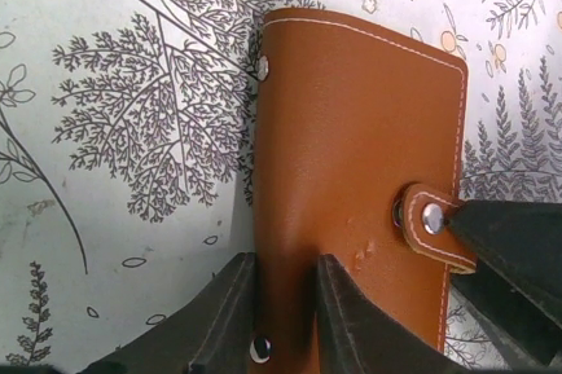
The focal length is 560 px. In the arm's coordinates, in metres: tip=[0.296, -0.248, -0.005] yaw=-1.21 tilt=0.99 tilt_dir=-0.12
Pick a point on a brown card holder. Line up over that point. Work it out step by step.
Brown card holder: pixel (359, 128)
Going straight down, the gripper lands at: (282, 266)
Error right in the picture ≈ 0.022 m
Error up in the picture ≈ 0.038 m
Picture right, in the arm's axes = (cos(yaw), sin(yaw)) = (cos(-1.21), sin(-1.21)) = (0.353, -0.936)
Picture up, in the arm's axes = (-sin(yaw), cos(yaw)) = (0.936, 0.353)
Move = error right × picture right + error up × picture up = 0.022 × (0.353, -0.936) + 0.038 × (0.936, 0.353) = (0.043, -0.007) m
Target = tip + move = (0.296, -0.248) + (0.043, -0.007) = (0.339, -0.255) m
Length of the move = √(0.043² + (-0.007)²) = 0.044 m
Lined up before moving (within 0.02 m)? 0.044 ≥ 0.02, so no
